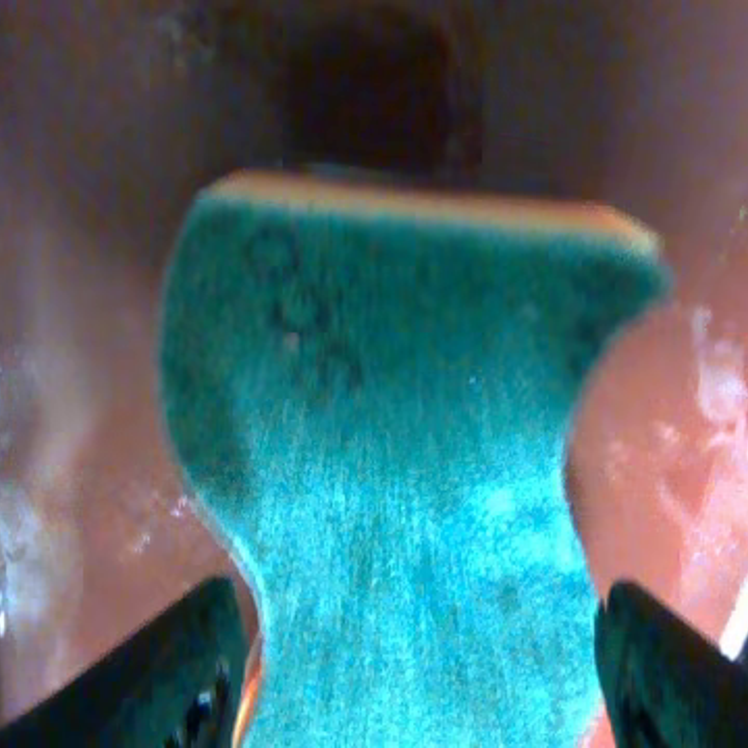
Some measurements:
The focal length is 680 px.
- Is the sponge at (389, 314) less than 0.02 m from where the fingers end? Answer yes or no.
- No.
